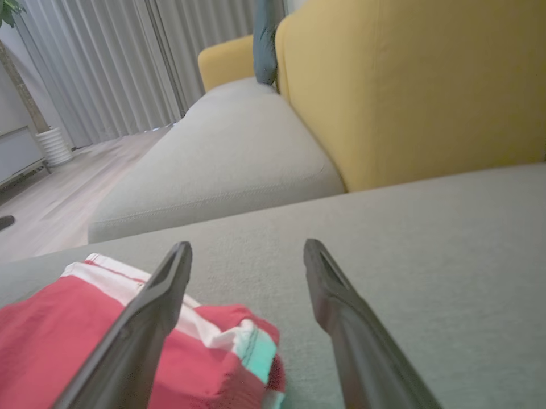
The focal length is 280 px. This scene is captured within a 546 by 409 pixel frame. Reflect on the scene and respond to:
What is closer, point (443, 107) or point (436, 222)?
point (436, 222)

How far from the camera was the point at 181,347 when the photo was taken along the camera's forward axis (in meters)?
0.139

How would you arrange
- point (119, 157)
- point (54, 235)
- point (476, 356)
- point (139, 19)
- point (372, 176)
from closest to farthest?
point (476, 356)
point (372, 176)
point (54, 235)
point (119, 157)
point (139, 19)

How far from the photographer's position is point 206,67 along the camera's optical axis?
2606mm

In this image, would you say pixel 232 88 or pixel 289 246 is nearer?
pixel 289 246

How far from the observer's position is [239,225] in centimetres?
35.0

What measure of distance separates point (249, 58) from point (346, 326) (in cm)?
274.0

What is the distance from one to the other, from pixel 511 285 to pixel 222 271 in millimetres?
223

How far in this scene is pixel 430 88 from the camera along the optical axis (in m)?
0.418

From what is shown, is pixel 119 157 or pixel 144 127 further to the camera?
pixel 144 127

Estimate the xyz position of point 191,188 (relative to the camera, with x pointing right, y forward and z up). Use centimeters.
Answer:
(-16.8, 56.4, 3.2)

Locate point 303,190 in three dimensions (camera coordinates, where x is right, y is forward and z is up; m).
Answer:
(0.058, 0.547, 0.027)

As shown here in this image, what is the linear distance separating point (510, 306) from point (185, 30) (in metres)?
3.823

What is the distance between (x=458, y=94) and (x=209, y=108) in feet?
3.836

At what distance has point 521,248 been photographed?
23.2 cm

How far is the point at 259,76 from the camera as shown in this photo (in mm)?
1815

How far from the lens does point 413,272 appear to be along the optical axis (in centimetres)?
22.5

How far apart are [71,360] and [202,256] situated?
14.9 cm

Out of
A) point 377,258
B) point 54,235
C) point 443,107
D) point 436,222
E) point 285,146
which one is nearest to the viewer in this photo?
point 377,258

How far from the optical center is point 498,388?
14.5 centimetres

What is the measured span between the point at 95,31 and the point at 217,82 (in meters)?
1.790

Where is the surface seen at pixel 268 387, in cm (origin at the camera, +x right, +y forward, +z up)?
(-0.2, 14.2, -9.8)

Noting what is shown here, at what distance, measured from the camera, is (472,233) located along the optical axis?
10.19 inches
